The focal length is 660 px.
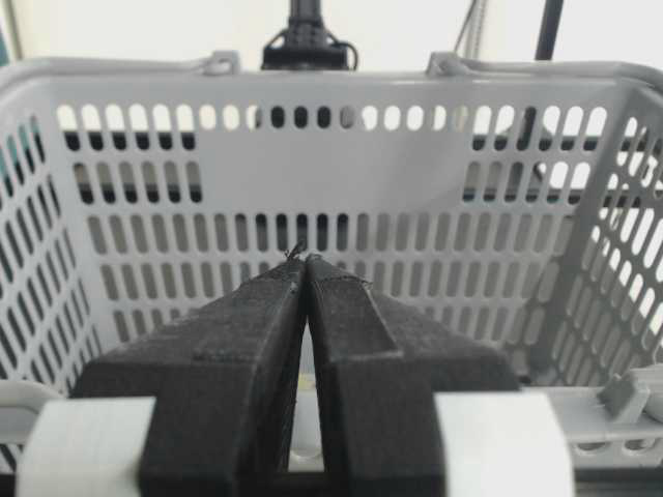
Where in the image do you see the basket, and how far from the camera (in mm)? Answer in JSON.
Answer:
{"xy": [414, 186], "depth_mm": 456}

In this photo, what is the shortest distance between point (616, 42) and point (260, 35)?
0.557 metres

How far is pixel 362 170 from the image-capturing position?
44.6 cm

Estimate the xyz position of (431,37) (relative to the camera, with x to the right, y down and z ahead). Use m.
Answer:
(0.168, -0.311, 0.990)

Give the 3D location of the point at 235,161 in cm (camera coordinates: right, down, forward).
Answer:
(-5.6, -5.5, 43.6)

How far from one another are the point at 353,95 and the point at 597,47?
790mm

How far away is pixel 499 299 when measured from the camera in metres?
0.543

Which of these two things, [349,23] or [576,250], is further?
[349,23]

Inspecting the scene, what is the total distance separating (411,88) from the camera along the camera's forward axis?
1.287ft

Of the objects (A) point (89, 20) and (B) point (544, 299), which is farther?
(A) point (89, 20)

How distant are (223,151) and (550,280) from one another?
0.954 ft

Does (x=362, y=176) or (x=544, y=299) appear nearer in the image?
(x=362, y=176)

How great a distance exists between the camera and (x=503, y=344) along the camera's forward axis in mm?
570

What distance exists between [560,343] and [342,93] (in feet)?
0.957

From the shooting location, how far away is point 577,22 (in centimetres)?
100.8

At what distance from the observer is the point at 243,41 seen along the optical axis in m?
1.005

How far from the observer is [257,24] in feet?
3.247

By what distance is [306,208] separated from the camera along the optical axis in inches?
18.15
